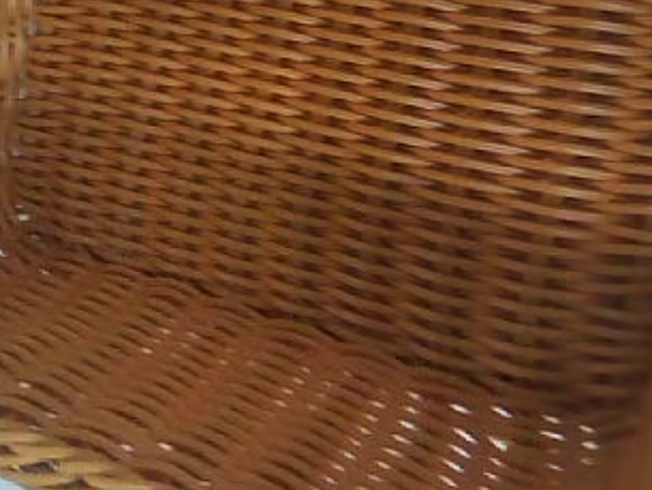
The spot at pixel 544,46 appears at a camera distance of 0.276 meters.
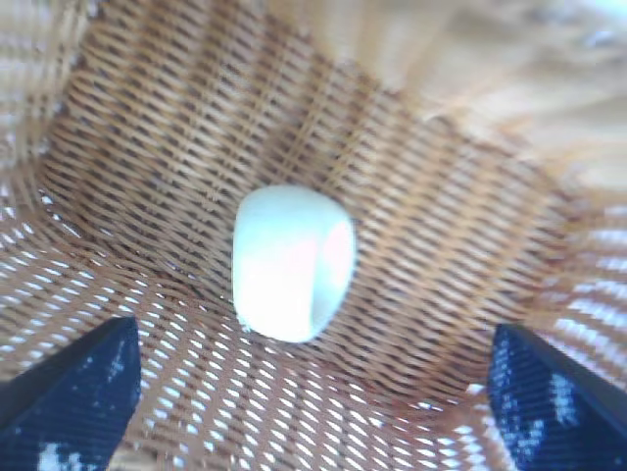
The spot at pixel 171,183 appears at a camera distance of 0.215 meters.
